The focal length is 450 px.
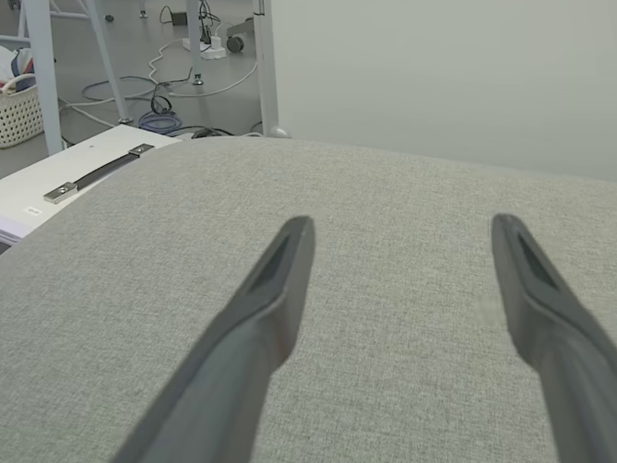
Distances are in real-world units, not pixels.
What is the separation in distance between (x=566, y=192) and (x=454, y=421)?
26.2 centimetres

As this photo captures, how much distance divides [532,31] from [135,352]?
56.1 cm

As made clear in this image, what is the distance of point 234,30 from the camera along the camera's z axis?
6.491 feet

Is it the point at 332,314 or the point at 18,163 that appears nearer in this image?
the point at 332,314

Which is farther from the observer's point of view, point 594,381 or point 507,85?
point 507,85

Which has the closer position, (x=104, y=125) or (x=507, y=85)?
(x=507, y=85)

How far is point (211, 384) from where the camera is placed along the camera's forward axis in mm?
69

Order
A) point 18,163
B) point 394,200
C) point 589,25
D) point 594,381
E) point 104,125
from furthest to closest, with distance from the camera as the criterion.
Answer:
point 104,125 > point 18,163 > point 589,25 > point 394,200 > point 594,381

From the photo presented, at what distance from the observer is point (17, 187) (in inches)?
31.08

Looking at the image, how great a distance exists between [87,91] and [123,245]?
1467 mm

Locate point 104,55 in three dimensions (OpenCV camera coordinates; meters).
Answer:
(-0.558, -0.488, 1.305)

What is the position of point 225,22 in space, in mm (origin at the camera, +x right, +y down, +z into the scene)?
(-422, -1074, 2323)

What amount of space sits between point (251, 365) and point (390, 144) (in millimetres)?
664

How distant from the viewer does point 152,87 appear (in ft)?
5.40

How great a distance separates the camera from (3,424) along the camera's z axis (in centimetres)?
24.1

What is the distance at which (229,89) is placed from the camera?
163.3cm

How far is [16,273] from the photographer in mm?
338

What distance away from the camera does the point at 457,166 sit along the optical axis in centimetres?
42.4

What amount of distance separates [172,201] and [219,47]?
1.75 meters

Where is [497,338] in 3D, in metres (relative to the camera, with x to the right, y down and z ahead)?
(0.109, 0.062, 0.249)

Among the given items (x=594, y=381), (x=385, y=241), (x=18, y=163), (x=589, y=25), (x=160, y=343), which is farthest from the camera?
(x=18, y=163)

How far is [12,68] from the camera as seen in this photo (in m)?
1.30

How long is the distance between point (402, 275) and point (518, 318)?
21.4 cm
